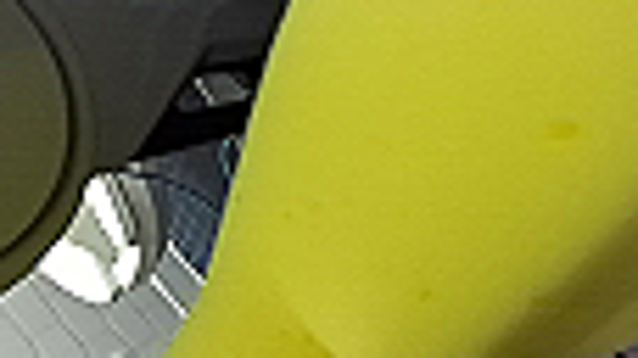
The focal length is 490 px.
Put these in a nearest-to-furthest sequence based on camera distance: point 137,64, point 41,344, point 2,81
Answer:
point 2,81 < point 137,64 < point 41,344

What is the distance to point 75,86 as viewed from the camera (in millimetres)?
169

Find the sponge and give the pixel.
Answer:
(495, 159)

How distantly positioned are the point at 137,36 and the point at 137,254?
1.835 ft

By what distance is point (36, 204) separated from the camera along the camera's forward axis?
160mm

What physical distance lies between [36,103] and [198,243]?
108.1 centimetres

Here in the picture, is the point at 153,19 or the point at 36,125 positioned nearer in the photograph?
the point at 36,125

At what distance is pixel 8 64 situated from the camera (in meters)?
0.15

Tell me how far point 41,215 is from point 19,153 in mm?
21

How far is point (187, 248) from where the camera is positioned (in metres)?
1.23

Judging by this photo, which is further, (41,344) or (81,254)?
(41,344)

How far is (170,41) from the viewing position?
0.793 feet

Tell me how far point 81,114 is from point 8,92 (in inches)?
0.88

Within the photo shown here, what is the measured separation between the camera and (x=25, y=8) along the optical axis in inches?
6.28

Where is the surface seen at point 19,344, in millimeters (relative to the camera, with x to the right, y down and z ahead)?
(-652, 360, 1056)

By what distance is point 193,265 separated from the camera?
4.066 ft

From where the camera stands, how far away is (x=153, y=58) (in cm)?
23.4

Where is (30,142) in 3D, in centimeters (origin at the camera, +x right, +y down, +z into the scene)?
(-9.3, -1.2, 15.8)
